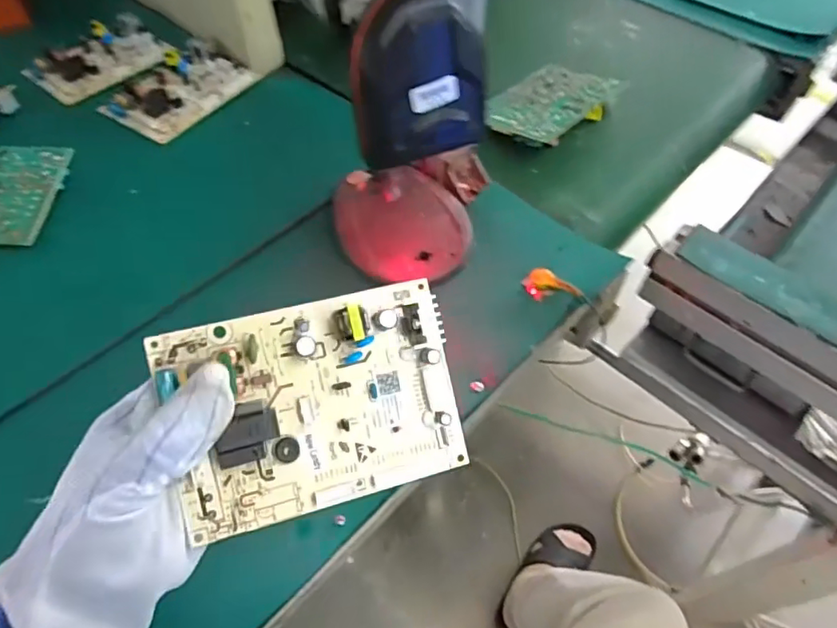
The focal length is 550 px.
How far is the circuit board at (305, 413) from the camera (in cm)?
26.6
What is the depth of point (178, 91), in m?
0.572
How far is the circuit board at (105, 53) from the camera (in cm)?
61.9
